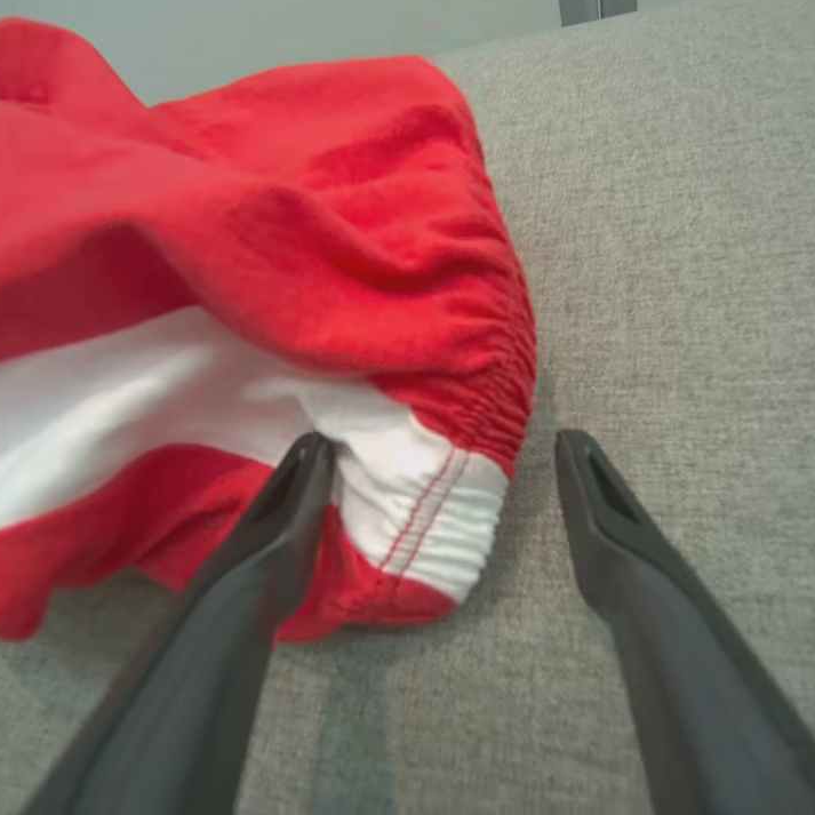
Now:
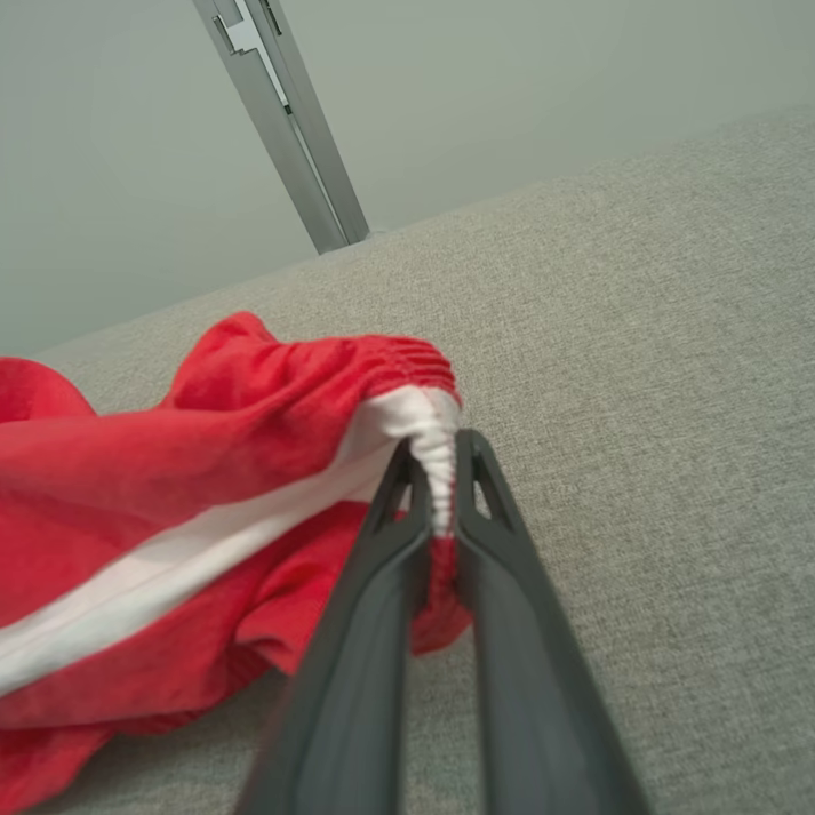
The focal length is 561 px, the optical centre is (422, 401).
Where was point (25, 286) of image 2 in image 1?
[221, 38]
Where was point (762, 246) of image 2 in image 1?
out of view
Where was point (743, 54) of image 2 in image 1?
out of view
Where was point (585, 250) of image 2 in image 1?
out of view
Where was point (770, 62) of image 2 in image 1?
out of view
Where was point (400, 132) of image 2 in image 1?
out of view
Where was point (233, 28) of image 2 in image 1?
out of view
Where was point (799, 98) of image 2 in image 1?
out of view
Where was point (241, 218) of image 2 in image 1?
out of view
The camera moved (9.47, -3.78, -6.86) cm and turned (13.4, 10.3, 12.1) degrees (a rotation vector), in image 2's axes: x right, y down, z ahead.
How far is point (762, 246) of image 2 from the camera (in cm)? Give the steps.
In image 1: out of view, so can't triangulate
Depth by eye ≈ 22.8 cm
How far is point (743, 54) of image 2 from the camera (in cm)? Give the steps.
In image 1: out of view, so can't triangulate
Depth by eye ≈ 55.8 cm
